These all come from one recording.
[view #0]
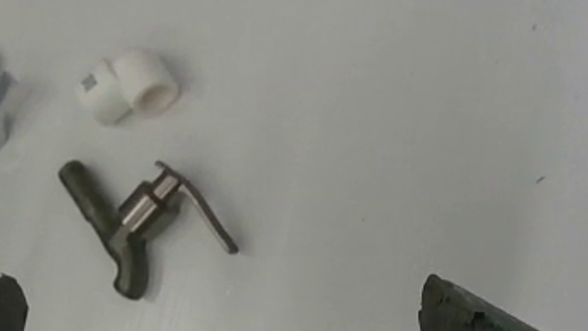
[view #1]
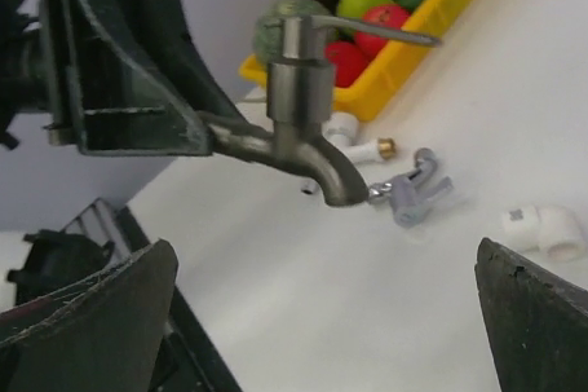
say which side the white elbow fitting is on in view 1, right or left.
right
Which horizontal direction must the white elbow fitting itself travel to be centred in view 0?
right
